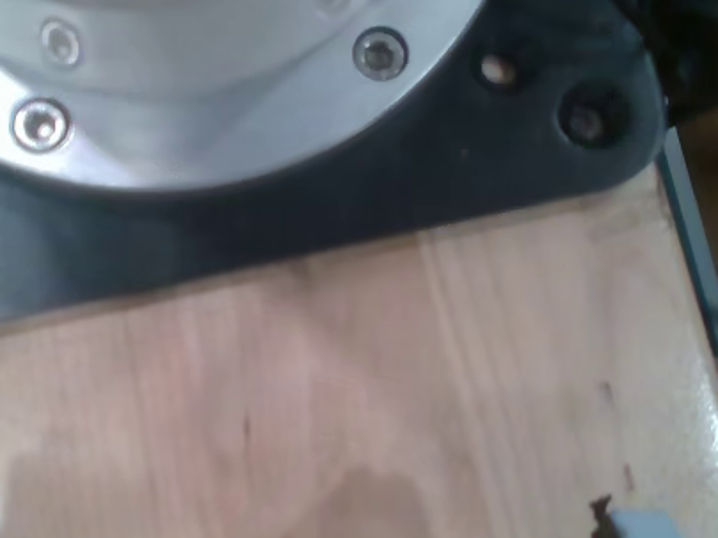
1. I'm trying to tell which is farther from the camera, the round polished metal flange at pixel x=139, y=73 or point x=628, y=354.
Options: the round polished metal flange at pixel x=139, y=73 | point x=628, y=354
point x=628, y=354
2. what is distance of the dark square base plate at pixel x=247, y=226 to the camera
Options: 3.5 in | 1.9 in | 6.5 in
6.5 in
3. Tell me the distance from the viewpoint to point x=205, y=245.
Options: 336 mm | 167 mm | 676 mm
167 mm
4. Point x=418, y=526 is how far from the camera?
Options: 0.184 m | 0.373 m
0.184 m
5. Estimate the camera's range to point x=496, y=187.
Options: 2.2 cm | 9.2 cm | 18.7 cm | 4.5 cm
18.7 cm
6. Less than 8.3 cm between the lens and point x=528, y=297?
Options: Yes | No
No
